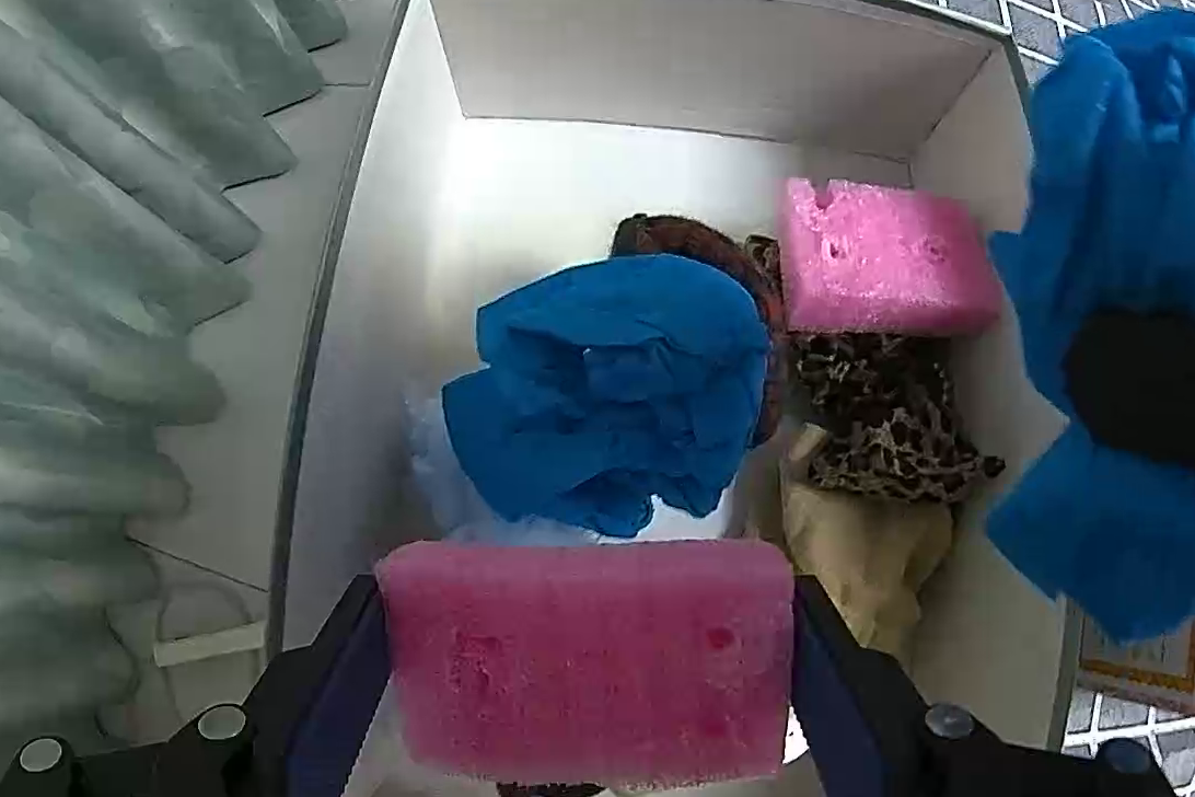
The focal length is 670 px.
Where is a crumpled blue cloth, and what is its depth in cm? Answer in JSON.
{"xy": [612, 391], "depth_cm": 15.4}
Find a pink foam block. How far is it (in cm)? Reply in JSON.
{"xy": [589, 660], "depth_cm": 10.4}
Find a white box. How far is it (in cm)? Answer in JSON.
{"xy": [710, 41], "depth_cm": 20.8}
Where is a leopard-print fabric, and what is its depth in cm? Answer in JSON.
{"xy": [884, 424], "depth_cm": 20.3}
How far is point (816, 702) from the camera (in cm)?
9.1
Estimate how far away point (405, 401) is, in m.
0.229
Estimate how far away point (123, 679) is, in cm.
73.1
